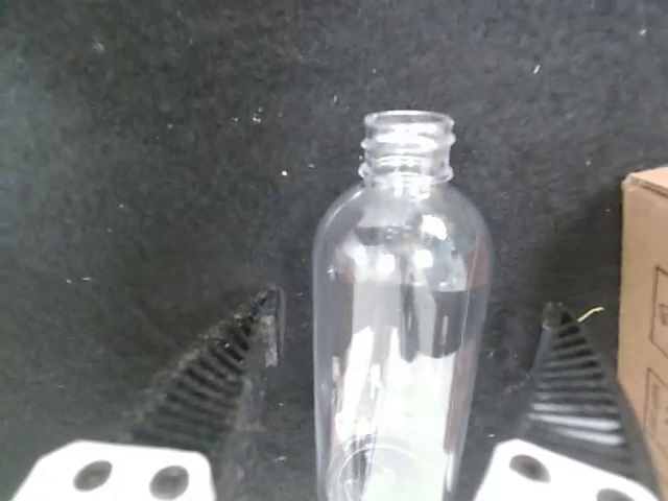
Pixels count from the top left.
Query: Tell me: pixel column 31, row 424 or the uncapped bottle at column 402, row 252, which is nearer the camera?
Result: the uncapped bottle at column 402, row 252
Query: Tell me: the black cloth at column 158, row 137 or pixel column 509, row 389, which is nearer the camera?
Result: the black cloth at column 158, row 137
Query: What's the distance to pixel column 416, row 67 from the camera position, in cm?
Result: approximately 11.6 cm
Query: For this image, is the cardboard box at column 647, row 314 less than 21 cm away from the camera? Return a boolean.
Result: true
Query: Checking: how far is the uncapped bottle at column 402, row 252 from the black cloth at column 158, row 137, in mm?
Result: approximately 68 mm
